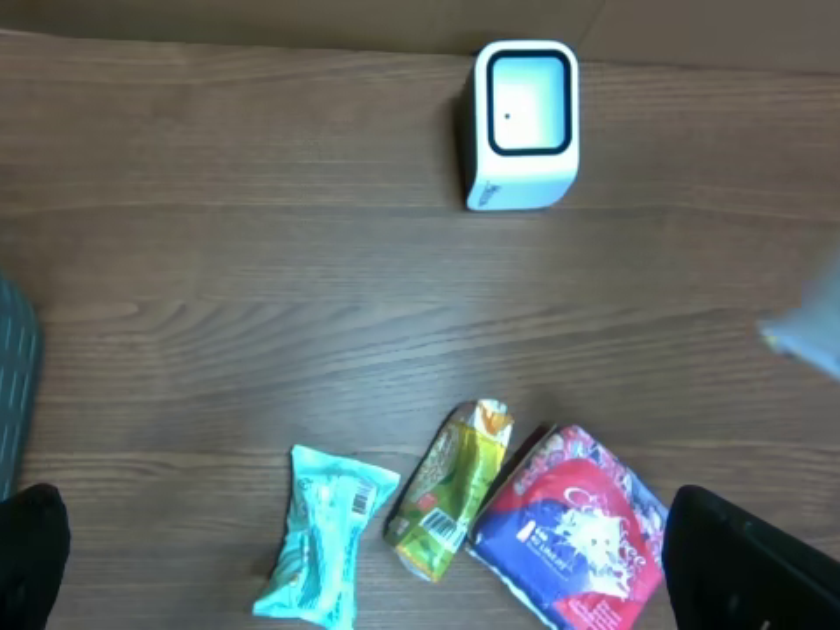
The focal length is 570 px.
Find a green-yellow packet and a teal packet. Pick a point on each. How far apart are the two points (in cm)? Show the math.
Green-yellow packet: at (429, 525), depth ≈ 40.5 cm
Teal packet: at (343, 489), depth ≈ 43.1 cm
Offset across the image ≈ 6.4 cm
Depth offset = 43.1 − 40.5 = 2.6 cm
Distance = √(offset across the image² + depth offset²) = √(6.4² + 2.6²) = 6.9 cm
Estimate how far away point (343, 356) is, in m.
0.484
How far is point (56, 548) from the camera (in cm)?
9.0
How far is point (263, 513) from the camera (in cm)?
45.1
